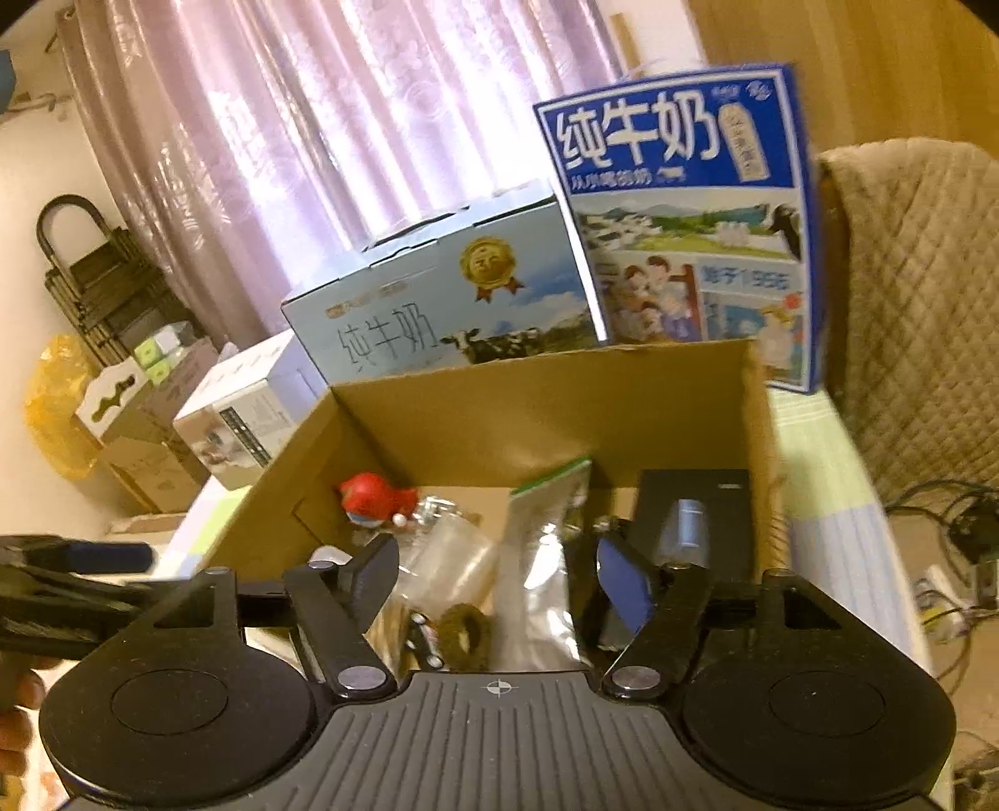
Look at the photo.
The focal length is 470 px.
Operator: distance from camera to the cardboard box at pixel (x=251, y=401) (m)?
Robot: Around 0.477 meters.
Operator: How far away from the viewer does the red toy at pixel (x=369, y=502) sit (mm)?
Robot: 357 millimeters.
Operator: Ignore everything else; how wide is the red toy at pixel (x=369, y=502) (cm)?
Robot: The red toy at pixel (x=369, y=502): about 4.0 centimeters.
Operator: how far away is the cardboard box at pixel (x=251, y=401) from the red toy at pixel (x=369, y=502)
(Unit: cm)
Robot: They're about 23.3 centimeters apart.
